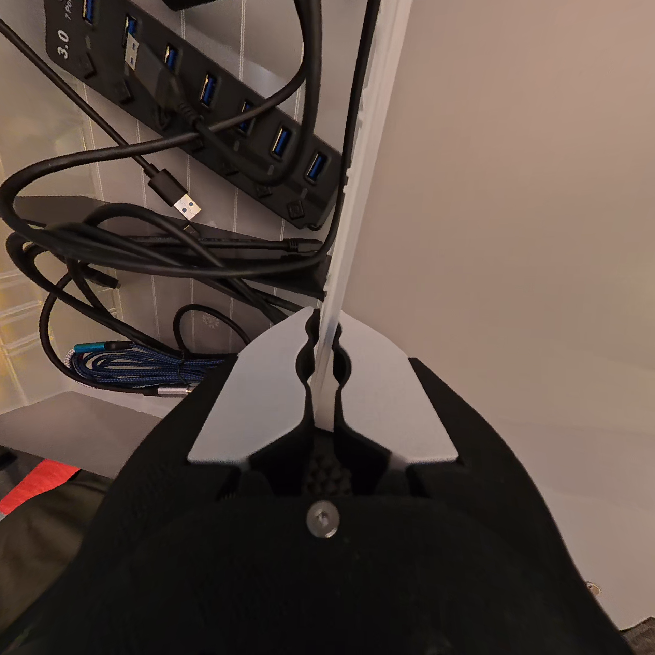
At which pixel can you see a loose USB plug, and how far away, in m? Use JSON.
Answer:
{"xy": [186, 207], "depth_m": 0.185}

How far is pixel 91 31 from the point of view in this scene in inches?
5.52

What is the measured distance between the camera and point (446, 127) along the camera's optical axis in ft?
0.490

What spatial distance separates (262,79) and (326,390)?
0.711ft

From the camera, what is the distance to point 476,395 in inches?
8.54

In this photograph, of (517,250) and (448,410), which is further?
(517,250)

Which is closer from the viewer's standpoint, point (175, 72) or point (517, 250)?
point (175, 72)

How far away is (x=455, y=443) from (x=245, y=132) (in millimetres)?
170

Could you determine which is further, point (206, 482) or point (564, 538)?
point (564, 538)

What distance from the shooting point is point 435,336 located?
0.662ft

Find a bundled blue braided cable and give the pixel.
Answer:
(142,368)

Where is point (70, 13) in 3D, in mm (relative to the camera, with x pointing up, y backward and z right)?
(159, -139, -130)

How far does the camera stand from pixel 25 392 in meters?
0.189

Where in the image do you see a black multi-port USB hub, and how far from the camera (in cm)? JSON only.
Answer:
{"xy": [219, 117], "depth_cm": 14.4}

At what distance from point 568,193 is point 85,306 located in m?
0.294

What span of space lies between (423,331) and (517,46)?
0.155 meters

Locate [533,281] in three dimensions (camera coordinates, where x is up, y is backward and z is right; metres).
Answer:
(0.029, -0.175, 0.131)

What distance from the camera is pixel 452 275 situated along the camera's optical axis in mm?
182

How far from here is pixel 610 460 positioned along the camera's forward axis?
0.221m

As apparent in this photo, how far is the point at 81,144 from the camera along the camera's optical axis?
0.610 feet
